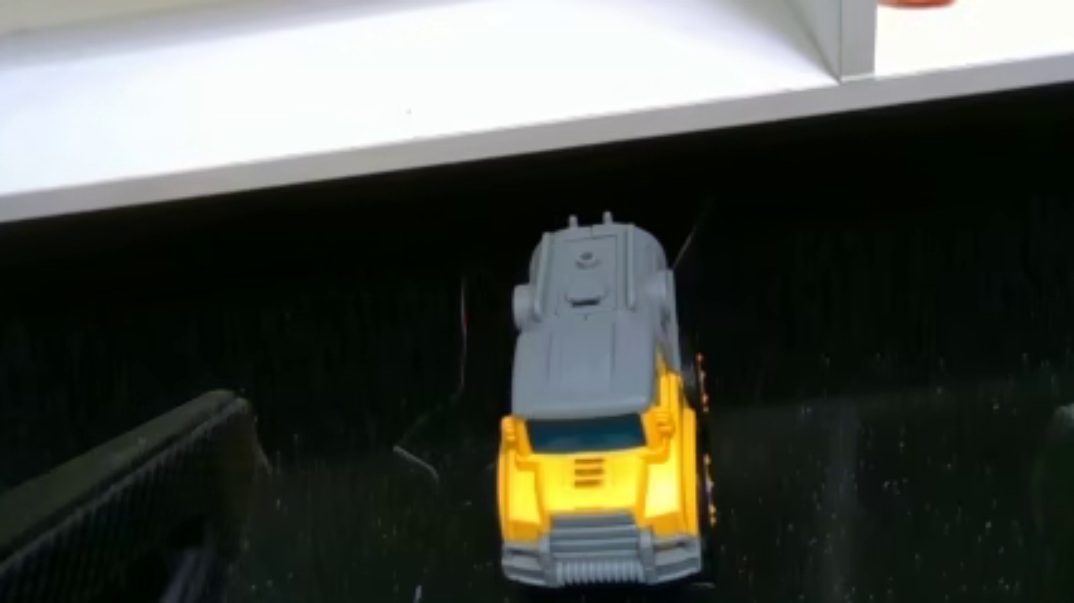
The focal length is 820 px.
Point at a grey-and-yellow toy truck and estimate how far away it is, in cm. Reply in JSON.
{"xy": [603, 427], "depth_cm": 22.3}
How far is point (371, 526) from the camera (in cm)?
27.6
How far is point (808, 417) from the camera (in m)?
0.29
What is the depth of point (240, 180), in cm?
30.7
